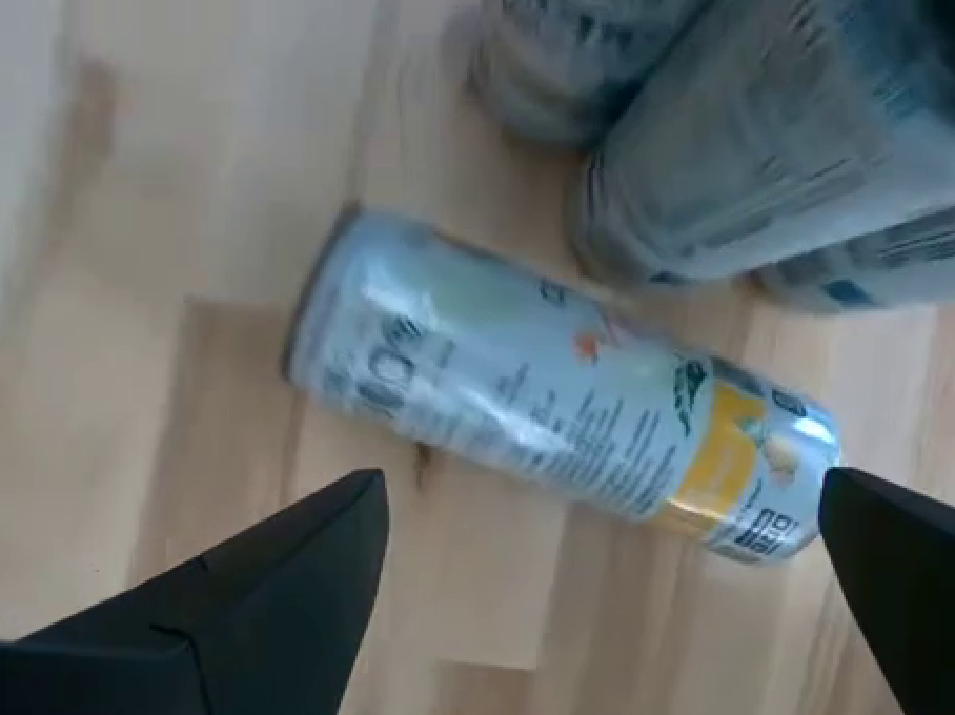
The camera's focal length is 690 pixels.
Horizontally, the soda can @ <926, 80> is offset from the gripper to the right.
